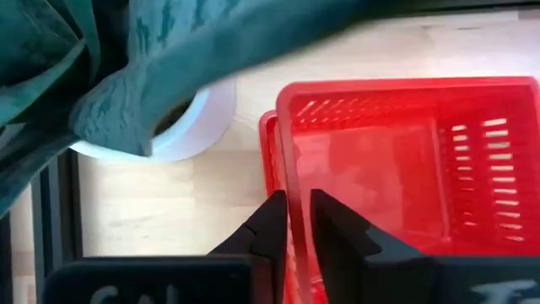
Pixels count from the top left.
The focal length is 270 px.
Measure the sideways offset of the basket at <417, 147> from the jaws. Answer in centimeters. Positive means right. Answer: 9.1
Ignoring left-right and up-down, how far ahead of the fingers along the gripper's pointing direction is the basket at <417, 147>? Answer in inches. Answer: 3.3
